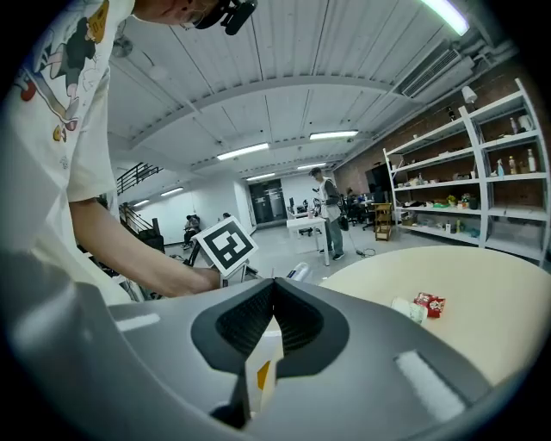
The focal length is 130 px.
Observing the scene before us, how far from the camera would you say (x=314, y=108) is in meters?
2.137

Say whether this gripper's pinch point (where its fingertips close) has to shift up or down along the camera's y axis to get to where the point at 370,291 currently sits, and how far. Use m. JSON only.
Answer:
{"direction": "down", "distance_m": 0.205}

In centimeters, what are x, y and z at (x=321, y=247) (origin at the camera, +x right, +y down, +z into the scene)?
(102.6, 72.3, 280.3)

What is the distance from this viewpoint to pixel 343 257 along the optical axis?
2.087m

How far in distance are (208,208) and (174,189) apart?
5.428ft

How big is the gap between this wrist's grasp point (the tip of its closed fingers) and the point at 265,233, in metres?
5.436

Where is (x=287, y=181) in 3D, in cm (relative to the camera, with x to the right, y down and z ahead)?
(45.2, -137.6, 515.0)

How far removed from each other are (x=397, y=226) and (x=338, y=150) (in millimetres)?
3432

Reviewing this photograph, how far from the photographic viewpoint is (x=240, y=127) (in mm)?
2373

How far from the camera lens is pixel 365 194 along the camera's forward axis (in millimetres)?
4253

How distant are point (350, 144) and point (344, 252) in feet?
12.954

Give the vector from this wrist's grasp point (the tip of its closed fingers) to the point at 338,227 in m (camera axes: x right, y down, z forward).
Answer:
(1.100, 0.162, 2.032)

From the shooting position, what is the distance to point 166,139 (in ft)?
6.410

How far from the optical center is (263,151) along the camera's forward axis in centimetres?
361.9

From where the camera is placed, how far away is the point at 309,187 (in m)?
5.238

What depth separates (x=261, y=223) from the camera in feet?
17.545

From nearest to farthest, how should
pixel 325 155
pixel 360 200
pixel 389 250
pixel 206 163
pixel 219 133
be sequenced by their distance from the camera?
pixel 389 250
pixel 219 133
pixel 206 163
pixel 360 200
pixel 325 155

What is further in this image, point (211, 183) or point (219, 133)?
point (211, 183)

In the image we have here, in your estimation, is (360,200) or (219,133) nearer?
(219,133)

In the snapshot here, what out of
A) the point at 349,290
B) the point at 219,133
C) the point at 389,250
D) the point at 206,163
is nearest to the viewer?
the point at 349,290

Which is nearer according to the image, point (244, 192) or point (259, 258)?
point (259, 258)

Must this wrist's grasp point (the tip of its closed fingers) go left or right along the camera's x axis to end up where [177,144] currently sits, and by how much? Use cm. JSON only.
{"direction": "left", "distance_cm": 212.4}

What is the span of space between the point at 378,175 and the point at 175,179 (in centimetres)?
668.1

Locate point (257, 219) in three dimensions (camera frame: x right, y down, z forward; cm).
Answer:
(-72.5, 15.0, 521.5)

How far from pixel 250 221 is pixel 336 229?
150.71 inches

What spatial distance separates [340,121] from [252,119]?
2.098 meters

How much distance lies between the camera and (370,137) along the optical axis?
3.188 meters
